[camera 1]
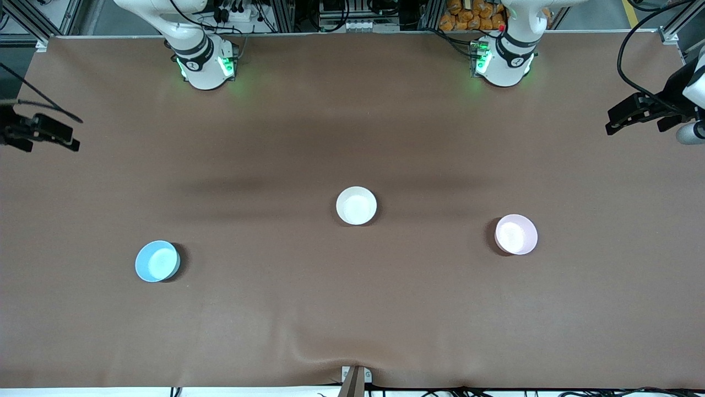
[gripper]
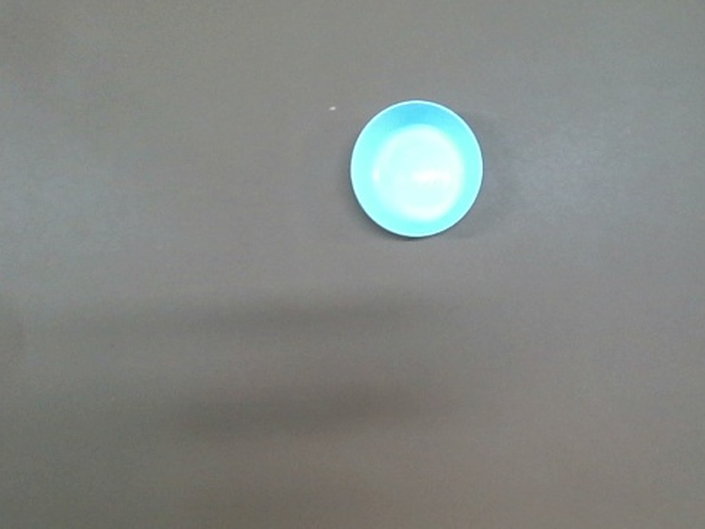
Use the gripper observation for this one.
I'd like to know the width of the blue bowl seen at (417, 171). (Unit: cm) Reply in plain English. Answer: Best guess: 12.7 cm.
